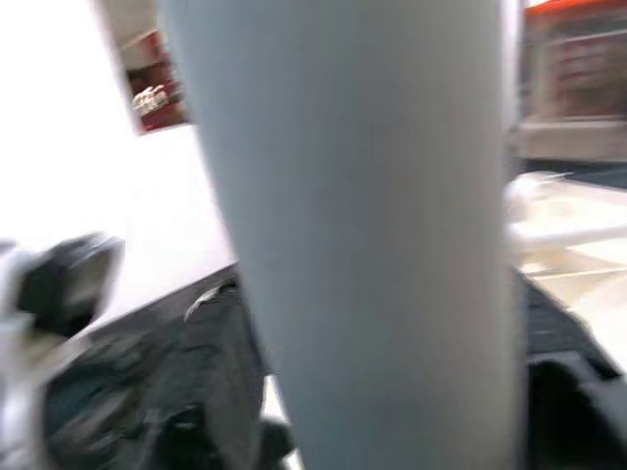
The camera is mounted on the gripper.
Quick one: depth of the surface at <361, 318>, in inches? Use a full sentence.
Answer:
The surface at <361, 318> appears at a camera distance of 2.0 inches.
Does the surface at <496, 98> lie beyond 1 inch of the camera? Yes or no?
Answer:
Yes.
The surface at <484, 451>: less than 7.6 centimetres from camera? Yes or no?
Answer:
Yes.
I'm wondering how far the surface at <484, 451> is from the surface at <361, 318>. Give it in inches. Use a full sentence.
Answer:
Going straight from the surface at <361, 318> to the surface at <484, 451> covers 1.1 inches.
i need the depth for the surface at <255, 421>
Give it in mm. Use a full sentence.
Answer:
The surface at <255, 421> has a depth from the camera of 71 millimetres.
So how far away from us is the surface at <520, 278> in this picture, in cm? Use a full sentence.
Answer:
The range from the camera to the surface at <520, 278> is 6.7 centimetres.
